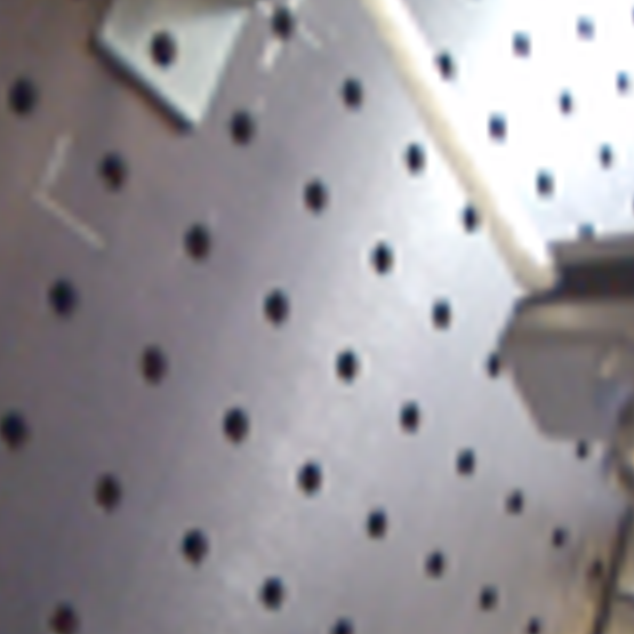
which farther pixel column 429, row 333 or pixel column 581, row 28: Pixel column 581, row 28
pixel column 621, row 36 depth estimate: 12 inches
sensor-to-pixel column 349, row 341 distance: 9 inches
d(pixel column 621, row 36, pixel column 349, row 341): 6 inches
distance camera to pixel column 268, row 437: 8 inches
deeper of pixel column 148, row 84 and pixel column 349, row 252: Pixel column 349, row 252
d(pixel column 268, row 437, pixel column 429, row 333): 2 inches
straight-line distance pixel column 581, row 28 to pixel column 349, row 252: 5 inches
